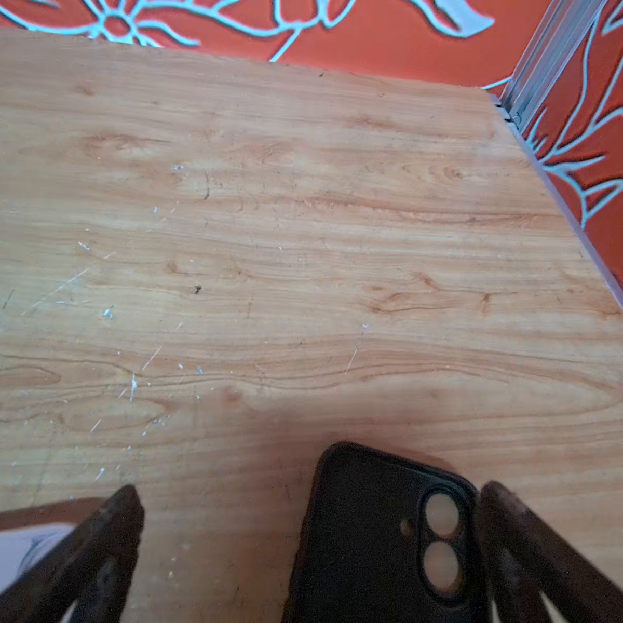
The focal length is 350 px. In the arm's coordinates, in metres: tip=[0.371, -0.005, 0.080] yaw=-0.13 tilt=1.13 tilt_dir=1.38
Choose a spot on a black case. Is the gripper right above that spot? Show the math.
Black case: at (358, 578)
Where the gripper would land: (294, 533)
Error right in the image ~ 0.026 m
Error up in the image ~ -0.014 m
Image right, in the arm's axes = (cos(yaw), sin(yaw)) = (cos(-0.13), sin(-0.13)) = (0.992, -0.130)
Image up, in the arm's axes = (-sin(yaw), cos(yaw)) = (0.130, 0.992)
Move = error right * image right + error up * image up = 0.026 * (0.992, -0.130) + (-0.014) * (0.130, 0.992) = (0.024, -0.017) m
Target = tip + move = (0.371, -0.005) + (0.024, -0.017) = (0.395, -0.022) m
Distance to move = sqrt(0.024**2 + (-0.017)**2) = 0.029 m
Lined up (within 0.02 m)? 0.029 >= 0.02, so no
